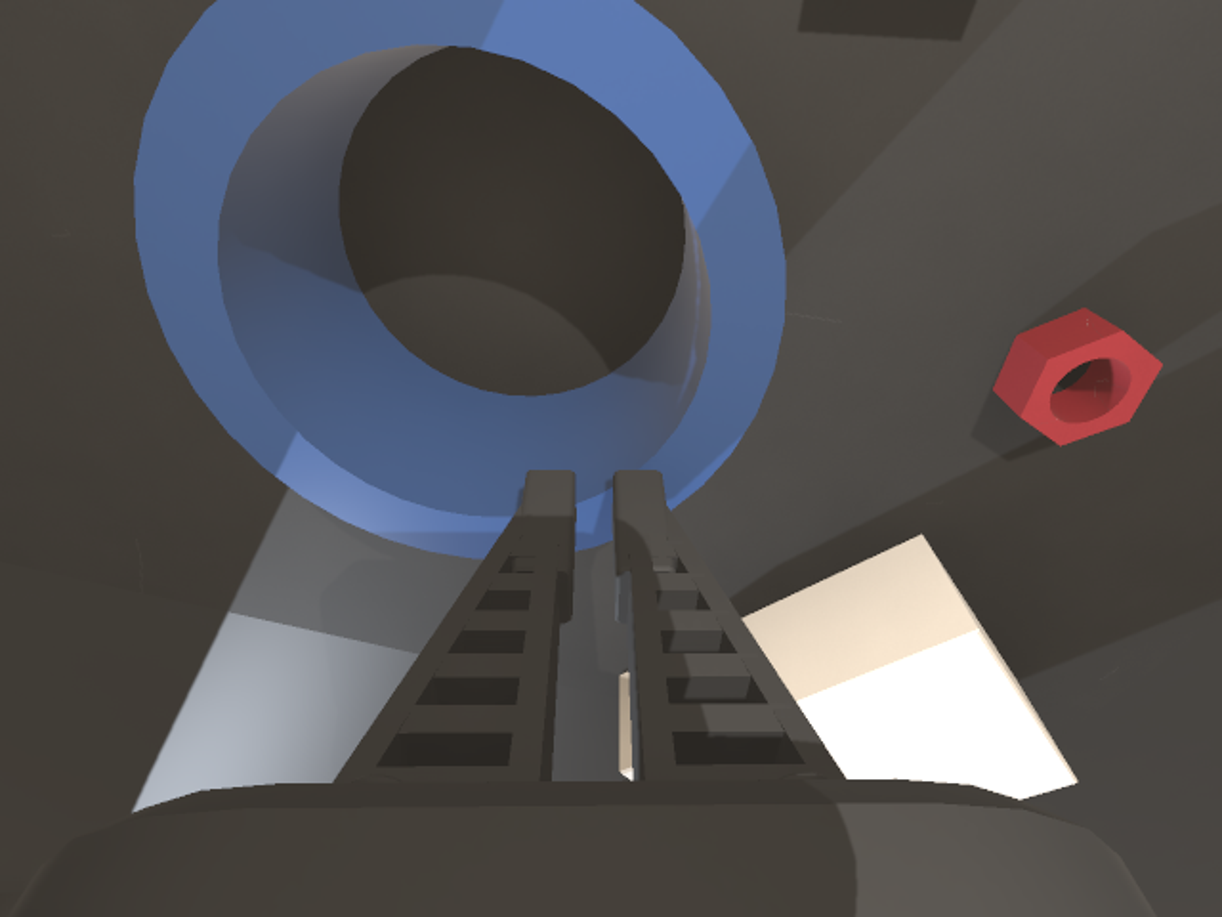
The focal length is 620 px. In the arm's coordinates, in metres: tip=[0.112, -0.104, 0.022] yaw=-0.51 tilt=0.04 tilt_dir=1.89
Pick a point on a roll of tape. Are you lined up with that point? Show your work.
Roll of tape: at (310, 319)
Where the gripper would land: (601, 371)
Error right in the image ≈ -0.057 m
Error up in the image ≈ 0.022 m
Image right, in the arm's axes = (cos(yaw), sin(yaw)) = (cos(-0.51), sin(-0.51)) = (0.873, -0.488)
Image up, in the arm's axes = (-sin(yaw), cos(yaw)) = (0.488, 0.873)
Move = error right × image right + error up × image up = -0.057 × (0.873, -0.488) + 0.022 × (0.488, 0.873) = (-0.039, 0.047) m
Target = tip + move = (0.112, -0.104) + (-0.039, 0.047) = (0.073, -0.057) m
Distance to move = √((-0.039)² + 0.047²) = 0.061 m
Lined up (within 0.02 m)? 0.061 ≥ 0.02, so no
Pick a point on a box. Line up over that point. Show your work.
Box: at (900, 681)
Where the gripper would land: (601, 371)
Error right in the image ≈ 0.082 m
Error up in the image ≈ -0.070 m
Image right, in the arm's axes = (cos(yaw), sin(yaw)) = (cos(-0.51), sin(-0.51)) = (0.873, -0.488)
Image up, in the arm's axes = (-sin(yaw), cos(yaw)) = (0.488, 0.873)
Move = error right × image right + error up × image up = 0.082 × (0.873, -0.488) + (-0.070) × (0.488, 0.873) = (0.037, -0.101) m
Target = tip + move = (0.112, -0.104) + (0.037, -0.101) = (0.149, -0.205) m
Distance to move = √(0.037² + (-0.101)²) = 0.108 m
Lined up before moving (within 0.02 m)? 0.108 ≥ 0.02, so no
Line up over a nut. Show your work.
Nut: at (1093, 392)
Where the gripper would land: (601, 371)
Error right in the image ≈ 0.119 m
Error up in the image ≈ 0.001 m
Image right, in the arm's axes = (cos(yaw), sin(yaw)) = (cos(-0.51), sin(-0.51)) = (0.873, -0.488)
Image up, in the arm's axes = (-sin(yaw), cos(yaw)) = (0.488, 0.873)
Move = error right × image right + error up × image up = 0.119 × (0.873, -0.488) + 0.001 × (0.488, 0.873) = (0.104, -0.057) m
Target = tip + move = (0.112, -0.104) + (0.104, -0.057) = (0.216, -0.161) m
Distance to move = √(0.104² + (-0.057)²) = 0.119 m
Lined up before moving (within 0.02 m)? 0.119 ≥ 0.02, so no
